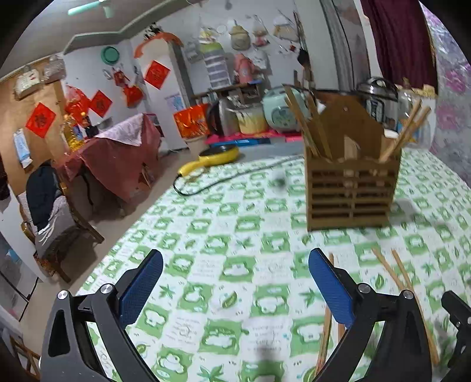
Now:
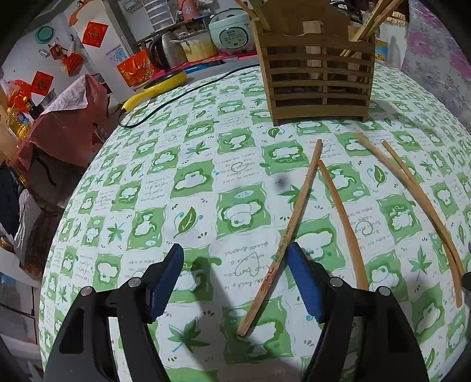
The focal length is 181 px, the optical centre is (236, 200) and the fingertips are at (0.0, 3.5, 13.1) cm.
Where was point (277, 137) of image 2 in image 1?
[308, 245]
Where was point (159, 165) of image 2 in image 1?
[211, 248]
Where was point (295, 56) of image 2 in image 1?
[333, 178]
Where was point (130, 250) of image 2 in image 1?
[179, 309]
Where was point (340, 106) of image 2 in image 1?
[363, 218]
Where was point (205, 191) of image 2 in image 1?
[247, 282]
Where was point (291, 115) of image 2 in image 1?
[323, 225]
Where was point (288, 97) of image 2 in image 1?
[323, 211]
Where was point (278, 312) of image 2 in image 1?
[279, 370]
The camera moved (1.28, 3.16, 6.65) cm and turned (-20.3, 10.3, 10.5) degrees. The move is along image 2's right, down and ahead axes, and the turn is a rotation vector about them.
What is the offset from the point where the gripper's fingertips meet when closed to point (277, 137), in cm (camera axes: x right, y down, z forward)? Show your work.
Match in image 1: (308, 245)
Lens distortion: too large to triangulate
Depth by eye ~ 19.6 cm
Right of the camera ~ 4.7 cm
Down from the camera ~ -7.2 cm
Offset = (right, down, depth) - fingertips = (4.7, -7.2, 19.6) - (0.0, 3.5, 13.1) = (4.7, -10.7, 6.5) cm
Would the fingertips close on that exact spot? no
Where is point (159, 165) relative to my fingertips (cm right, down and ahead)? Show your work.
Match in image 1: (211, 248)
Lens distortion: too large to triangulate
Depth by eye ~ 21.0 cm
Right of the camera ~ -9.7 cm
Down from the camera ~ -4.4 cm
Offset = (right, down, depth) - fingertips = (-9.7, -4.4, 21.0) - (0.0, 3.5, 13.1) = (-9.7, -7.9, 7.9) cm
Would the fingertips close on that exact spot? no
